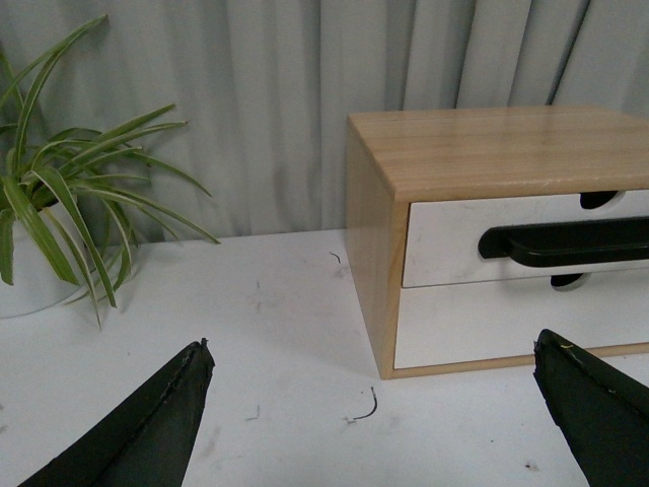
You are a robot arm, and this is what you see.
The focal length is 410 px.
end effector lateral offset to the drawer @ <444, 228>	right 0.086 metres
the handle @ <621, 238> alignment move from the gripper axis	right 0.223 metres; down 0.080 metres
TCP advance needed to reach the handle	0.197 metres
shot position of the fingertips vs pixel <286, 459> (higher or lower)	higher
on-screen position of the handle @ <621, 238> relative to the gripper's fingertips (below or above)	above
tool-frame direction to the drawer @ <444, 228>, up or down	down
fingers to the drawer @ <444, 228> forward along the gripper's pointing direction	0.205 metres
